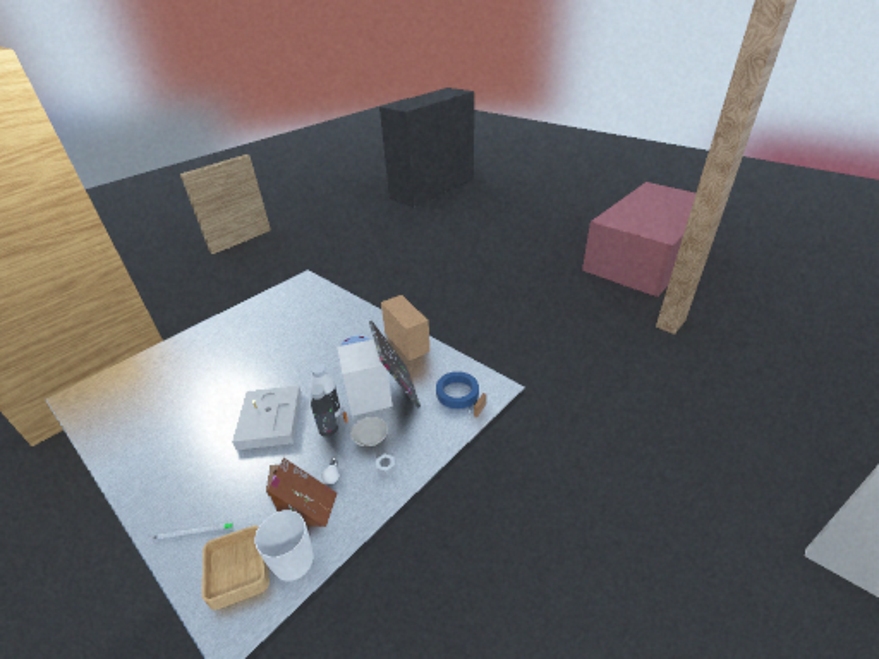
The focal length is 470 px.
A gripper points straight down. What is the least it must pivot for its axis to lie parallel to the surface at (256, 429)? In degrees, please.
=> 89°.
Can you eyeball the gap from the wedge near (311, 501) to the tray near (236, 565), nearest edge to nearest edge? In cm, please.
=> 3.9 centimeters.
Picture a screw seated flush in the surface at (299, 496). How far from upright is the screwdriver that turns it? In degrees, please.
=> 50°.
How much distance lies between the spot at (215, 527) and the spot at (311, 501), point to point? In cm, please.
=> 19.2 centimeters.
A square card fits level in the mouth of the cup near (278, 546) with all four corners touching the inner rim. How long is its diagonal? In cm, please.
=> 8.2 centimeters.
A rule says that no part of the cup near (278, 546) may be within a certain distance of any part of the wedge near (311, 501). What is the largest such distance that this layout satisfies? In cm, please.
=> 3.0 centimeters.
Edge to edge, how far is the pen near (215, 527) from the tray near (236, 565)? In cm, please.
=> 3.2 centimeters.
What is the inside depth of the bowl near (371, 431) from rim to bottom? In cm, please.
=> 2.0 centimeters.
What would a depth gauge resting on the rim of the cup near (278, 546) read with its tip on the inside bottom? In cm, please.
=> 9.6 centimeters.
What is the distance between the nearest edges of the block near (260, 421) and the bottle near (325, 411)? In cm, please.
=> 5.3 centimeters.
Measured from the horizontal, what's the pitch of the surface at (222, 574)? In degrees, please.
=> 0°.
